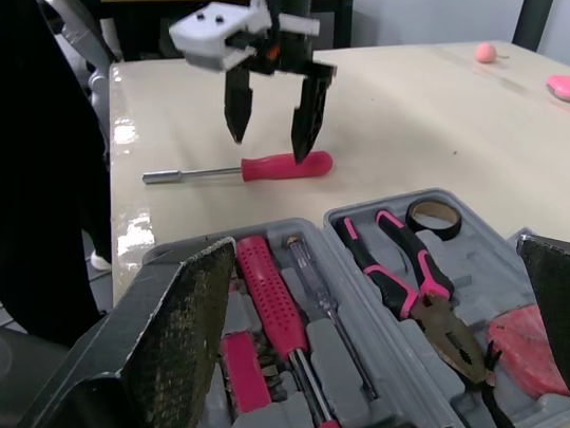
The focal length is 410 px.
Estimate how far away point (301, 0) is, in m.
0.298
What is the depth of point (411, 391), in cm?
21.0
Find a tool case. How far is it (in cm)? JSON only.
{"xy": [423, 394], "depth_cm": 20.8}
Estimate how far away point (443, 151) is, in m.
0.449
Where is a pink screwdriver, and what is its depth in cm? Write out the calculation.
Pixel: (278, 166)
Opposite edges: (142, 177), (333, 163)
Size in the image = √((333 - 142)² + (177 - 163)²) = 192 px
Real size ≈ 17.7 cm
Depth = focal length × real size / size in the image = 410 × 17.7 / 192 = 37.8 cm
